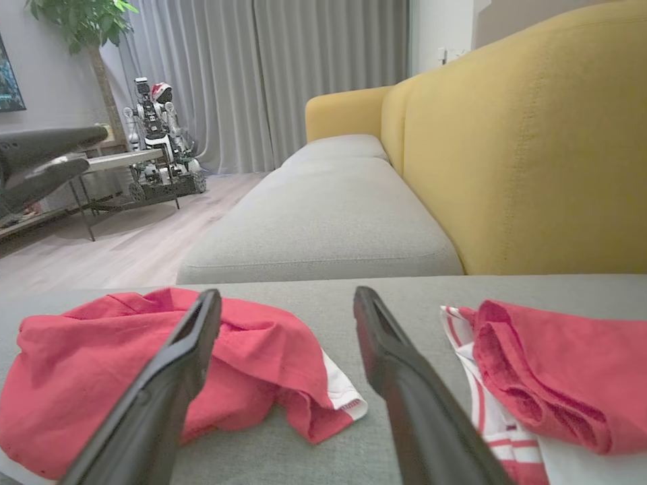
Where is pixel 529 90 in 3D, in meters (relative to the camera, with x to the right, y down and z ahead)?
(0.272, -0.202, 0.474)

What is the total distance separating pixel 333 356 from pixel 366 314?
0.713 feet

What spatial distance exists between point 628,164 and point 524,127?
13.2 centimetres

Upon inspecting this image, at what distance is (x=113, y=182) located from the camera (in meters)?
3.055

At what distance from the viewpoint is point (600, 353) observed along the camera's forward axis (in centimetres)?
23.7

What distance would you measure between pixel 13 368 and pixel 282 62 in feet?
11.456

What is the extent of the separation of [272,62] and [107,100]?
1.597 metres

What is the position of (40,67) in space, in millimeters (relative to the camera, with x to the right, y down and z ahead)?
(-2204, -1376, 2320)

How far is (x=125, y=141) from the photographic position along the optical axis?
286.0 cm

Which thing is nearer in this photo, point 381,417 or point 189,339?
point 189,339

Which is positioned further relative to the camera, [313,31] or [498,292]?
[313,31]

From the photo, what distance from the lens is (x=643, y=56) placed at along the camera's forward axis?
42.3 cm

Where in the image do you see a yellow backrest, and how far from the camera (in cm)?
(559,149), 47.0 cm

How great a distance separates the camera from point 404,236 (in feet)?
2.134

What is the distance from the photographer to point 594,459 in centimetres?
19.3

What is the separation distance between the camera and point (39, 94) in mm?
2313

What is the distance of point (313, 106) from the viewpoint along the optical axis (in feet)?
8.651

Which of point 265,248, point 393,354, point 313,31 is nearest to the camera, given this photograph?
point 393,354
